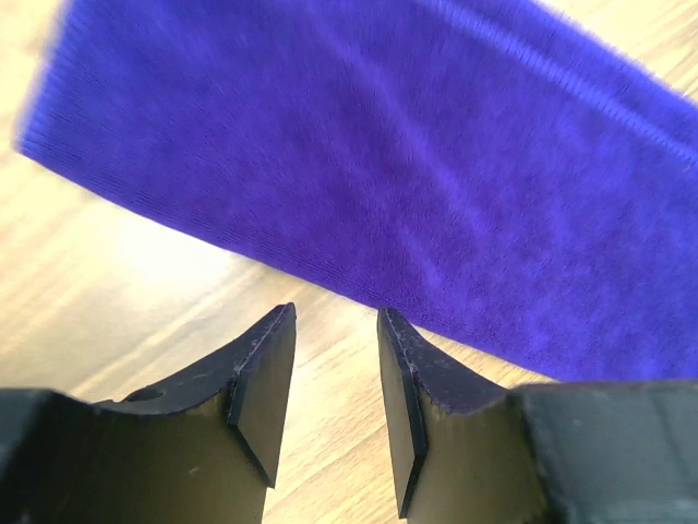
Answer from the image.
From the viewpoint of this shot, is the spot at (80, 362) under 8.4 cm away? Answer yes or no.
no
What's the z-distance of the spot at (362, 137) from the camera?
19 cm
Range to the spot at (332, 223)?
20 cm
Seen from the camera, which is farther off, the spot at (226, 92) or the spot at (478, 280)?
the spot at (478, 280)
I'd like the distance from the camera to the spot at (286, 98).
18 cm
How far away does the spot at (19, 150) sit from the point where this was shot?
17 cm
